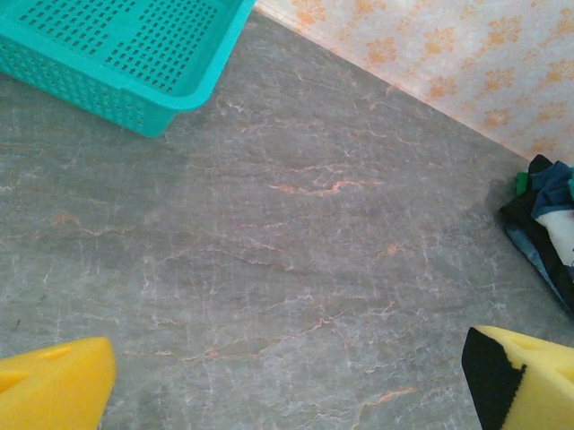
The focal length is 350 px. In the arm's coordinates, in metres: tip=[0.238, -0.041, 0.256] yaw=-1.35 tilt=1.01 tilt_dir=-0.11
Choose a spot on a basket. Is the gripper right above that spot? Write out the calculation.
Basket: at (138, 63)
Spot straight below the gripper: (152, 381)
Error right in the image: about -0.073 m
Error up in the image: about 0.344 m
Image right, in the arm's axes = (cos(yaw), sin(yaw)) = (cos(-1.35), sin(-1.35)) = (0.219, -0.976)
Image up, in the arm's axes = (-sin(yaw), cos(yaw)) = (0.976, 0.219)
Move = error right * image right + error up * image up = -0.073 * (0.219, -0.976) + 0.344 * (0.976, 0.219) = (0.320, 0.147) m
New position = tip + move = (0.238, -0.041) + (0.320, 0.147) = (0.558, 0.106) m
Length of the move = sqrt(0.320^2 + 0.147^2) = 0.352 m
Lined up (within 0.02 m)? 0.352 >= 0.02, so no
